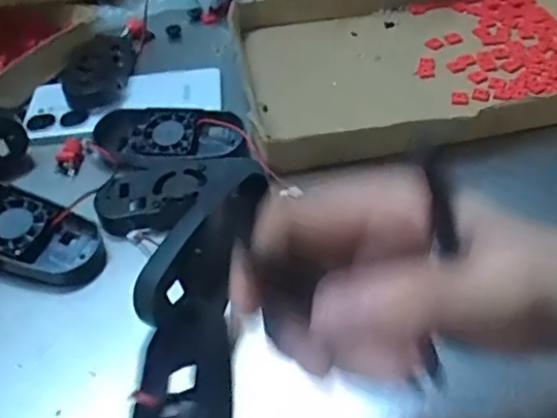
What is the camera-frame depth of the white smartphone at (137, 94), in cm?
48.5
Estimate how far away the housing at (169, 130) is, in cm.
44.0
